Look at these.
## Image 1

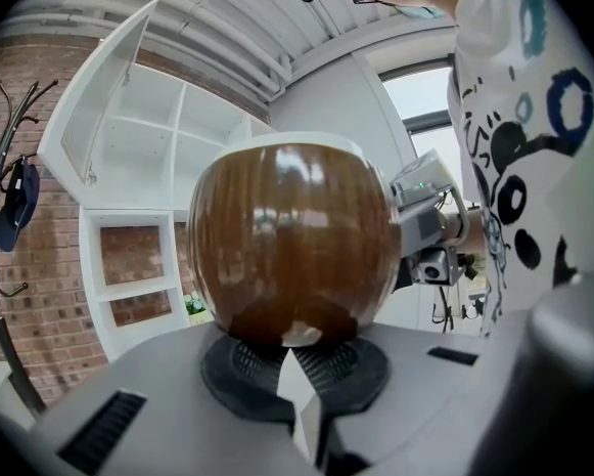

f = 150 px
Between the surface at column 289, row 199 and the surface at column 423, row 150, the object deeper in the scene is the surface at column 423, row 150.
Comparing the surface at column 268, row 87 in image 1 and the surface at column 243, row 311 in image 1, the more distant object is the surface at column 268, row 87 in image 1.
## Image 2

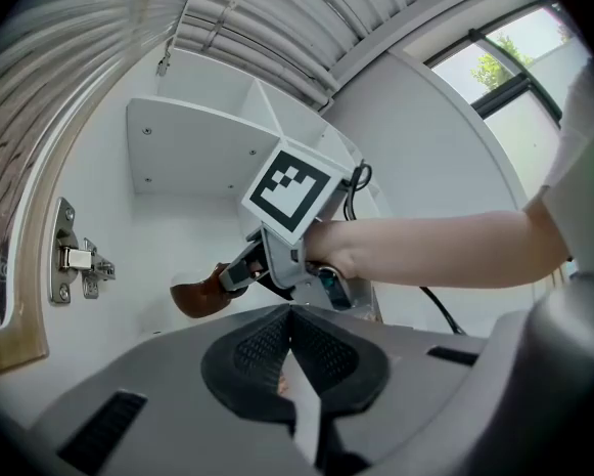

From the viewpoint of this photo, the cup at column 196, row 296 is 17.9 centimeters away.
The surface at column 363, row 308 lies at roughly 13.2 centimeters from the camera.
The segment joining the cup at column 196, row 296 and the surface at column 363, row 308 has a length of 20.1 centimeters.
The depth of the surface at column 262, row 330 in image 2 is 7.5 centimeters.
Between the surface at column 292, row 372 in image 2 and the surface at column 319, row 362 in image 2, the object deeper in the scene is the surface at column 292, row 372 in image 2.
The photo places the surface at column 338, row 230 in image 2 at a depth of 14.0 centimeters.
